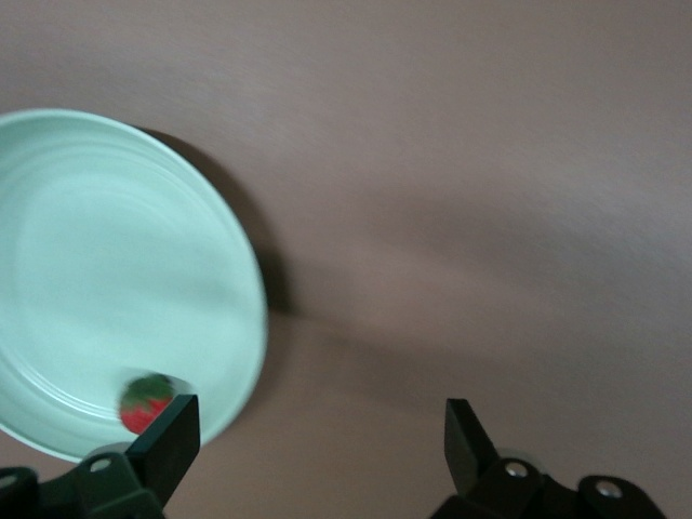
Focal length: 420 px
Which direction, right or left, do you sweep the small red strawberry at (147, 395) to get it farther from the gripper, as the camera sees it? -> left
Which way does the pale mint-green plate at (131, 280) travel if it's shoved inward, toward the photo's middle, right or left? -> right
